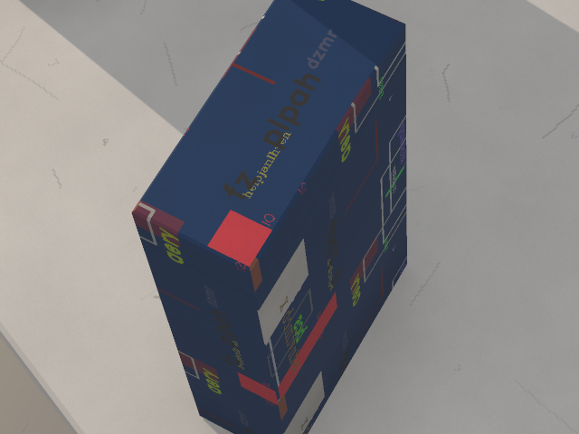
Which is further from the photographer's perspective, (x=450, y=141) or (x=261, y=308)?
(x=450, y=141)

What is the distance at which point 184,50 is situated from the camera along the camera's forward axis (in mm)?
673

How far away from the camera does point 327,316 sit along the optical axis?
544 mm

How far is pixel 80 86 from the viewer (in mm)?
668

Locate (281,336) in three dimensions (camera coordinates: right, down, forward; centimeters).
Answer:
(-0.2, 3.6, 50.3)

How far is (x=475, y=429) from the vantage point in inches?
23.33

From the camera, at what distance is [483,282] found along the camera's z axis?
2.028ft

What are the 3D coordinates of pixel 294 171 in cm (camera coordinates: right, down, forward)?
(0.1, -1.3, 45.6)

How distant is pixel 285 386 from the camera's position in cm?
53.4

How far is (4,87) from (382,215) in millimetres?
195

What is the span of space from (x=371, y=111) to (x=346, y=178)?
0.02 metres

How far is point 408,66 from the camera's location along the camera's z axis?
66.2 centimetres

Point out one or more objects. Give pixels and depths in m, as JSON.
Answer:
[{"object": "box", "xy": [284, 214], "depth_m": 0.451}]

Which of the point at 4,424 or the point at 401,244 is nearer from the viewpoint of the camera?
the point at 401,244

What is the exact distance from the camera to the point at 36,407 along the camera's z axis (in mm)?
1594

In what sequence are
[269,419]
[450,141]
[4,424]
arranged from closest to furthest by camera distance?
[269,419] < [450,141] < [4,424]

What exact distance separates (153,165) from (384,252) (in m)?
0.12

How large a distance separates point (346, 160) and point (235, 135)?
0.123 feet
